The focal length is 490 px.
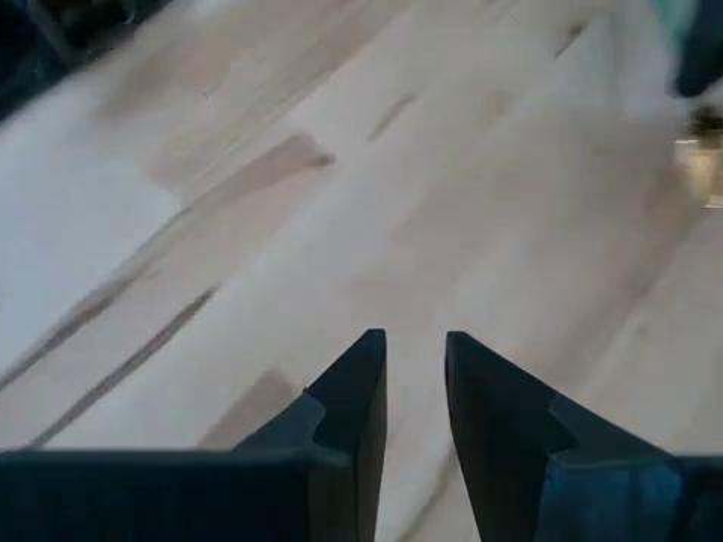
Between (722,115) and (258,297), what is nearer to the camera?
(258,297)

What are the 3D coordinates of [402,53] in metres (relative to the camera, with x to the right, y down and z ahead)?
(0.025, -0.130, 0.290)

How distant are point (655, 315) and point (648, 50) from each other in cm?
17.6

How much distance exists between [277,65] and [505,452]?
0.26 m

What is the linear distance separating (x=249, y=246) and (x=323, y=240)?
0.04 meters

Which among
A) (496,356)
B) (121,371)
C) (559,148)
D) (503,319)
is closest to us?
(496,356)

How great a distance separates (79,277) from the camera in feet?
0.78

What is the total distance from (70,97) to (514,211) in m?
0.25

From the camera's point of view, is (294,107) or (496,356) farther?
(294,107)

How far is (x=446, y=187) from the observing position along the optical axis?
0.886 feet

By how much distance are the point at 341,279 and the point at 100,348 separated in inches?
4.64

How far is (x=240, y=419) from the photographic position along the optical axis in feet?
0.75

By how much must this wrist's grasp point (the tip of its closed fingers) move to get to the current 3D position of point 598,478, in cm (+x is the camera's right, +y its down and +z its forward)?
(1.1, 0.3, -6.0)

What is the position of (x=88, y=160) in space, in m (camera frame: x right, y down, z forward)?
(-0.140, -0.057, 0.253)

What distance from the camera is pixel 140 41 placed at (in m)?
0.27

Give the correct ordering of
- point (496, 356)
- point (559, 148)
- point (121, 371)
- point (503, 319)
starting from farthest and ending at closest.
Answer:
1. point (559, 148)
2. point (503, 319)
3. point (121, 371)
4. point (496, 356)

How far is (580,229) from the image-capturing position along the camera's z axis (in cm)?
27.3

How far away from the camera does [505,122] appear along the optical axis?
285 mm

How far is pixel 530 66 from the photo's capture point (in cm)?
29.7

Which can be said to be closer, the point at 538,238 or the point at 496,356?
the point at 496,356

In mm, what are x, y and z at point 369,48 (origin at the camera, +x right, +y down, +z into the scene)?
(5, -131, 288)

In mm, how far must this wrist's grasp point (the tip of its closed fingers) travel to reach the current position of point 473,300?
153

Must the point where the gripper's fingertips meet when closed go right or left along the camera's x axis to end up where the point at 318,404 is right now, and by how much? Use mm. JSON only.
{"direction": "left", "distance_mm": 19}

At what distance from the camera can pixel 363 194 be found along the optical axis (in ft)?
0.87

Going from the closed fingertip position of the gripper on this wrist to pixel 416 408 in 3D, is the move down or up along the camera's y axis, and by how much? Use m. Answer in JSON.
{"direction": "down", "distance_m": 0.049}

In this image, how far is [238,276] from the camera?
0.805ft

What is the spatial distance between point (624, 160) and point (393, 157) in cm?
14.0
